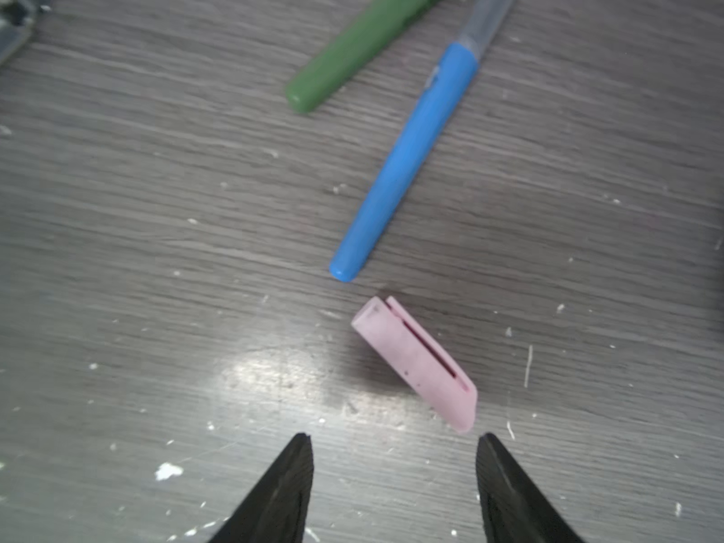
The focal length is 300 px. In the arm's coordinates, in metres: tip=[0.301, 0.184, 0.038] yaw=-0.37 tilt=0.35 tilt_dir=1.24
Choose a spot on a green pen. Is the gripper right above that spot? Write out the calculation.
Green pen: at (353, 52)
Where the gripper would land: (403, 400)
Error right in the picture ~ -0.018 m
Error up in the picture ~ 0.118 m
Picture right, in the arm's axes = (cos(yaw), sin(yaw)) = (cos(-0.37), sin(-0.37)) = (0.932, -0.362)
Picture up, in the arm's axes = (-sin(yaw), cos(yaw)) = (0.362, 0.932)
Move = error right * picture right + error up * picture up = -0.018 * (0.932, -0.362) + 0.118 * (0.362, 0.932) = (0.026, 0.116) m
Target = tip + move = (0.301, 0.184) + (0.026, 0.116) = (0.327, 0.300) m
Length of the move = sqrt(0.026**2 + 0.116**2) = 0.119 m
Lined up (within 0.02 m)? 0.119 >= 0.02, so no
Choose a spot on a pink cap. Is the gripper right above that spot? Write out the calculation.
Pink cap: at (416, 364)
Where the gripper would land: (403, 400)
Error right in the picture ~ 0.005 m
Error up in the picture ~ 0.015 m
Picture right, in the arm's axes = (cos(yaw), sin(yaw)) = (cos(-0.37), sin(-0.37)) = (0.932, -0.362)
Picture up, in the arm's axes = (-sin(yaw), cos(yaw)) = (0.362, 0.932)
Move = error right * picture right + error up * picture up = 0.005 * (0.932, -0.362) + 0.015 * (0.362, 0.932) = (0.010, 0.012) m
Target = tip + move = (0.301, 0.184) + (0.010, 0.012) = (0.311, 0.196) m
Length of the move = sqrt(0.010**2 + 0.012**2) = 0.016 m
Lined up (within 0.02 m)? 0.016 < 0.02, so yes
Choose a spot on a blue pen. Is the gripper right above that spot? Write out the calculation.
Blue pen: at (405, 155)
Where the gripper would land: (403, 400)
Error right in the picture ~ 0.000 m
Error up in the picture ~ 0.086 m
Picture right, in the arm's axes = (cos(yaw), sin(yaw)) = (cos(-0.37), sin(-0.37)) = (0.932, -0.362)
Picture up, in the arm's axes = (-sin(yaw), cos(yaw)) = (0.362, 0.932)
Move = error right * picture right + error up * picture up = 0.000 * (0.932, -0.362) + 0.086 * (0.362, 0.932) = (0.031, 0.080) m
Target = tip + move = (0.301, 0.184) + (0.031, 0.080) = (0.332, 0.264) m
Length of the move = sqrt(0.031**2 + 0.080**2) = 0.086 m
Lined up (within 0.02 m)? 0.086 >= 0.02, so no
